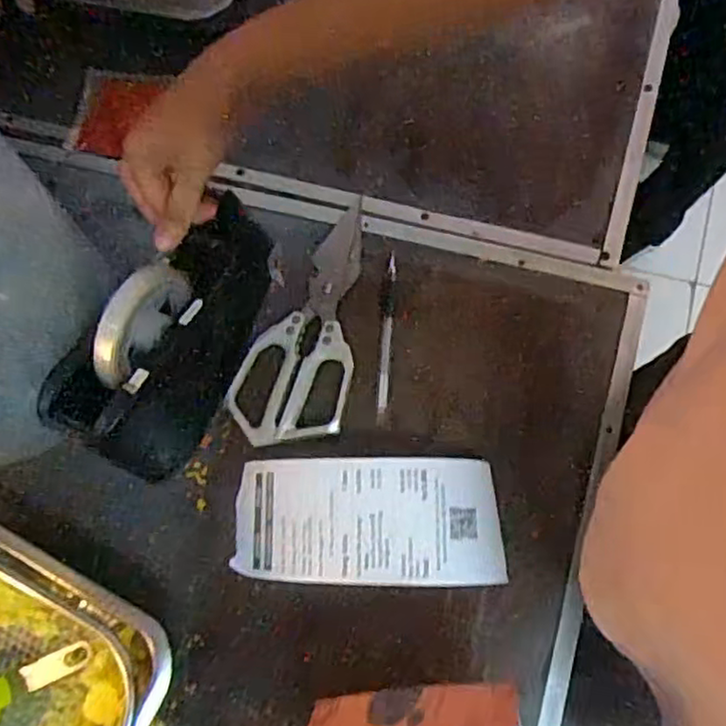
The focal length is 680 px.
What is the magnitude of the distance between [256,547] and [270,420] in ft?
0.29

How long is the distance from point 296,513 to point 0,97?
17.47 inches

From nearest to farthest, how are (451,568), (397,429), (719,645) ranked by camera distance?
(719,645) → (451,568) → (397,429)

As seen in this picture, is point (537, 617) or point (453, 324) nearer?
point (537, 617)

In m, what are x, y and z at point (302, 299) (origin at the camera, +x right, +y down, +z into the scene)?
(-0.047, -0.049, 0.519)

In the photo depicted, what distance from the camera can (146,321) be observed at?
1.482 ft

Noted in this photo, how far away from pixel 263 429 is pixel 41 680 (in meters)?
0.23

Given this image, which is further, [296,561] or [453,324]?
[453,324]

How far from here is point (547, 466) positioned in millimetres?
478

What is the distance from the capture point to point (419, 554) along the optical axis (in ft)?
1.41

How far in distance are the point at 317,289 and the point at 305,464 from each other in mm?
141

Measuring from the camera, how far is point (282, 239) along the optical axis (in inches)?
21.25

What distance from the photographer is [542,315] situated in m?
0.50

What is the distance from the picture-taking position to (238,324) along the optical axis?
511mm

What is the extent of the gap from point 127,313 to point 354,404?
6.63 inches

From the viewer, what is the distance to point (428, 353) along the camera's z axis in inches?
19.88

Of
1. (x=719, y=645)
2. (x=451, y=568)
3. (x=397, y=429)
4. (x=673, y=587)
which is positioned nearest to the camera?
(x=719, y=645)

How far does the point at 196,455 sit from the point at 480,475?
20.9 cm

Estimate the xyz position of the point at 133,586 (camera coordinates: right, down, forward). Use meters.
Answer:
(-0.160, 0.156, 0.471)

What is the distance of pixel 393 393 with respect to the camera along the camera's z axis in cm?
49.7

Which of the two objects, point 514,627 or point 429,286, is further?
point 429,286

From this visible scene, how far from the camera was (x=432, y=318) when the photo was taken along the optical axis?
51.1 cm

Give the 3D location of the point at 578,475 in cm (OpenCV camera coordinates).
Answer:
(15.1, 7.9, 47.4)
